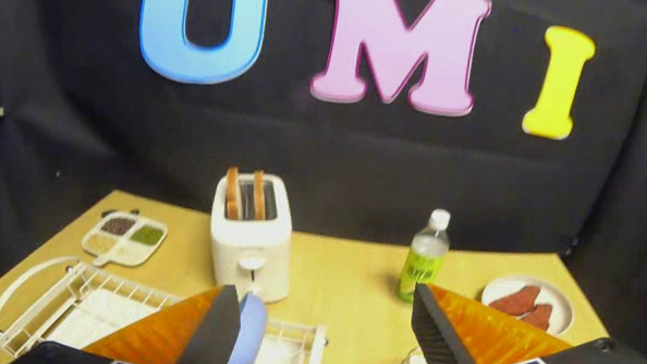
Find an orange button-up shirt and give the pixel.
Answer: I can't find the orange button-up shirt in this picture.
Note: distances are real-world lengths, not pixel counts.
Distance from the spot at (135, 39) to the spot at (127, 11)?
Answer: 3.2 inches
Is the spot at (409, 256) less than 9 inches out from the lens? Write 1 for yes and 0 for no.
Answer: 0
Find the white toaster. Give the pixel, then the depth in inches.
Answer: (251, 237), 19.0 inches
Give an estimate of the distance between the wooden table at pixel (346, 304) and the spot at (563, 19).
Answer: 33.0 inches
